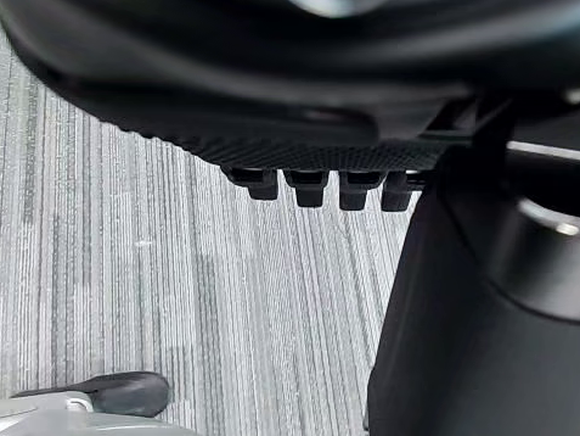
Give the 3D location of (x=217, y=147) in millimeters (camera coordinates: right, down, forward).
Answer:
(-14, -14, 74)

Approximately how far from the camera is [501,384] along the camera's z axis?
1.62 inches

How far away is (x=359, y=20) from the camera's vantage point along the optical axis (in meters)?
0.043

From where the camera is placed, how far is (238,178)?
0.129m

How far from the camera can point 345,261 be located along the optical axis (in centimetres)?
68.0

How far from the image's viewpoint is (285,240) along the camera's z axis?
2.172 feet

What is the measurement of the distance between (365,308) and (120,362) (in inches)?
15.97

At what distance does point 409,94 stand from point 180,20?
0.029 metres

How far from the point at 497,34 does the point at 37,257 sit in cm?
67.0

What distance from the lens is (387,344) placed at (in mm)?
65

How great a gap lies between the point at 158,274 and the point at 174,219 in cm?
9.3

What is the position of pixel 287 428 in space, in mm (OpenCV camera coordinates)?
(-4, 343, 581)

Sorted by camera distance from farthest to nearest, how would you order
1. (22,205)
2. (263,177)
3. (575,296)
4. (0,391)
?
(22,205) → (0,391) → (263,177) → (575,296)

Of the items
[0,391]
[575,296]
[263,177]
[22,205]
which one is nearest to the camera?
[575,296]

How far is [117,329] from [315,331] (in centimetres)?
31.0

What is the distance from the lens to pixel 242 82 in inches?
1.93

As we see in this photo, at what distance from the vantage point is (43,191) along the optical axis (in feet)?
1.973

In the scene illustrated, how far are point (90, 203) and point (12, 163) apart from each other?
122 mm

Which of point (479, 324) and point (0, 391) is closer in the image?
point (479, 324)

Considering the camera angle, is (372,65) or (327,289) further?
(327,289)

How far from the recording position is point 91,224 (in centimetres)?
60.3

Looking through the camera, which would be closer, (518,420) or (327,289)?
(518,420)

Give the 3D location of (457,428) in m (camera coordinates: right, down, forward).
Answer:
(0.023, 0.029, 0.047)
